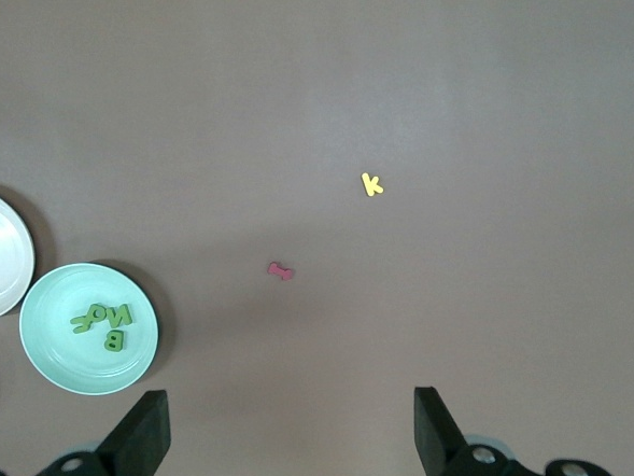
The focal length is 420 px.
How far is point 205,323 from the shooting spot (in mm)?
622

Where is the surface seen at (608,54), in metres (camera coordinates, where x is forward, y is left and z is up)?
(0.567, -0.401, 0.252)

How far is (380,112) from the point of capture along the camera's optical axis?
22.76 inches

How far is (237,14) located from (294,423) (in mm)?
602

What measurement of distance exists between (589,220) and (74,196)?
745mm

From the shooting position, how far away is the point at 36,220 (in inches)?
23.59

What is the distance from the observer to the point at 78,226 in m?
0.601

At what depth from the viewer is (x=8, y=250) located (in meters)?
0.596

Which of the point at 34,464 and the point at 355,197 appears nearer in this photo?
the point at 355,197

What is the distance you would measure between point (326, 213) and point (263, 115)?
16.2 cm

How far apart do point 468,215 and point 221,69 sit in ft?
1.322

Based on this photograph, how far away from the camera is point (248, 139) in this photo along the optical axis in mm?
583

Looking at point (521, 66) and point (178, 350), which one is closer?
point (521, 66)

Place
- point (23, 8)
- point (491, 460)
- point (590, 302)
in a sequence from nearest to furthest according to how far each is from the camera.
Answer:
1. point (491, 460)
2. point (23, 8)
3. point (590, 302)

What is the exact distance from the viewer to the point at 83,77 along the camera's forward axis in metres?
0.571

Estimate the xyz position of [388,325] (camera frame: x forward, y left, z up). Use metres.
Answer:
(0.624, -0.107, -0.132)

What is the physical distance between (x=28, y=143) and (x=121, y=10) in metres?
0.226

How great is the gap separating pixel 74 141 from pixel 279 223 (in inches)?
12.14

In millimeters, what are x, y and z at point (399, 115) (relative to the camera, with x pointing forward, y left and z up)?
(579, -115, 170)

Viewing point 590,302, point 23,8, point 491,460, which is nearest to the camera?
point 491,460

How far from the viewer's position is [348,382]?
637mm

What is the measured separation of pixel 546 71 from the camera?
0.570 m
